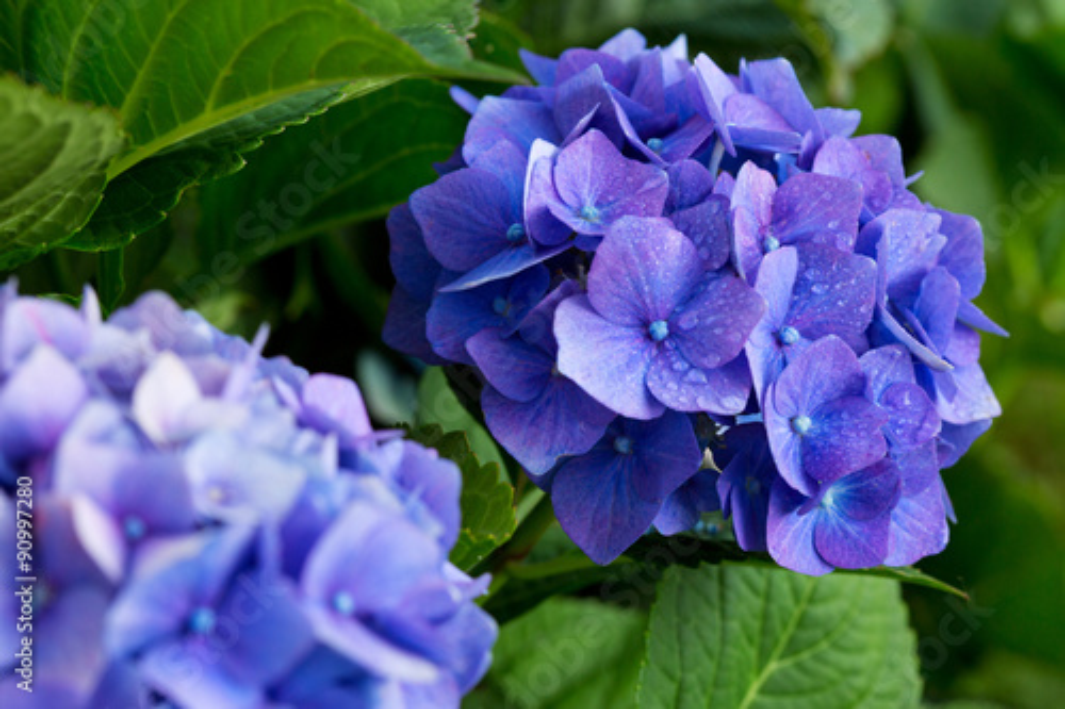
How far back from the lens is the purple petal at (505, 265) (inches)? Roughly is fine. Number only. 15
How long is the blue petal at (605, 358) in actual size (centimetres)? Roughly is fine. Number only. 3
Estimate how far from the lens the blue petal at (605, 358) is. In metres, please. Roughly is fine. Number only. 0.36
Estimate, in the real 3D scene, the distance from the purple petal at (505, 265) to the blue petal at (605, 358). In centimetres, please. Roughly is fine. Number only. 3
